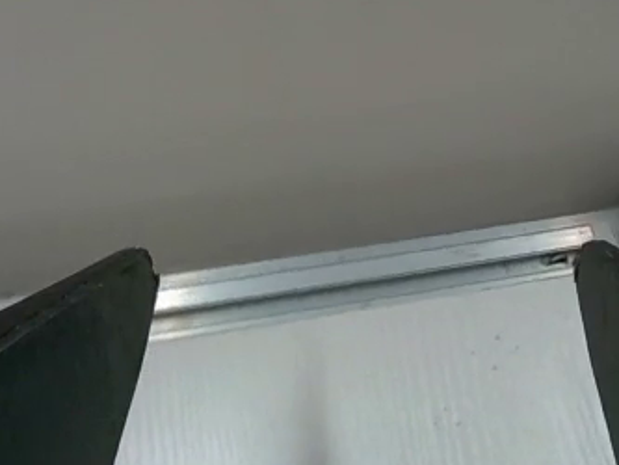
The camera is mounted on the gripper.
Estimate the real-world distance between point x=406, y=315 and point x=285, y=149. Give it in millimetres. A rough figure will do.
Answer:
Close to 81 millimetres.
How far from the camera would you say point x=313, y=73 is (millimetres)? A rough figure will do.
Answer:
The depth is 243 millimetres.
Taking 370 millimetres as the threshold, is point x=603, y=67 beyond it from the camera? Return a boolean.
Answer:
False
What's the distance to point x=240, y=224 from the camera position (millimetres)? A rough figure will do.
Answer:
About 326 millimetres from the camera.
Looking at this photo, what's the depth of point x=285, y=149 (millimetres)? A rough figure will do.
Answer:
Maybe 281 millimetres.
